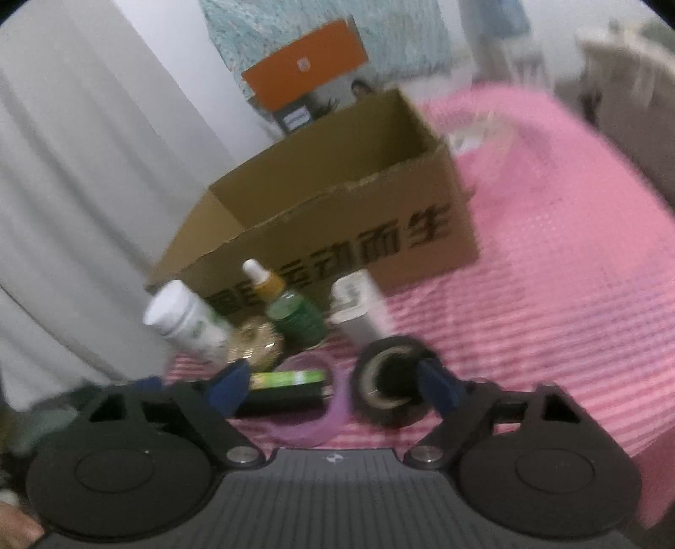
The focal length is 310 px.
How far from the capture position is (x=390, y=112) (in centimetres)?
34.4

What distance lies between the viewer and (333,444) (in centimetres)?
20.7

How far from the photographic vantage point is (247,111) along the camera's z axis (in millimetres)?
1595

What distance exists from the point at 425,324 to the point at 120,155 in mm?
1427

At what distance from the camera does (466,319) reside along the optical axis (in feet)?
0.713

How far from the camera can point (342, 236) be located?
0.233 meters

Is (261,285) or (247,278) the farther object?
(247,278)

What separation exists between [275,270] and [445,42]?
1.841 metres

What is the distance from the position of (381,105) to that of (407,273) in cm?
22.7

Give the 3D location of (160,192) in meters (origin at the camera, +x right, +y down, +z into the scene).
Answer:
(-0.798, -0.438, 1.233)

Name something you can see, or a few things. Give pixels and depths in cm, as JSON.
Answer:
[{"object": "black tape roll", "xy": [369, 399], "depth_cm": 20.6}, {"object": "box", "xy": [321, 211], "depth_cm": 21.5}, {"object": "green bottle", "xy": [295, 317], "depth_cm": 25.2}]

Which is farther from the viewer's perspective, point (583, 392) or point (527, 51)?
point (527, 51)

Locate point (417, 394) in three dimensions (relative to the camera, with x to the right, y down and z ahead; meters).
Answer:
(0.053, 0.068, 0.187)

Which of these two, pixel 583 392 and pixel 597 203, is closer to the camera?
pixel 583 392

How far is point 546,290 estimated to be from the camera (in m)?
0.194

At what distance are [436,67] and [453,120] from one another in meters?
1.467

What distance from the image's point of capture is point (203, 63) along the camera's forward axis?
1277 mm

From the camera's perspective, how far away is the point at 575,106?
1.054 metres
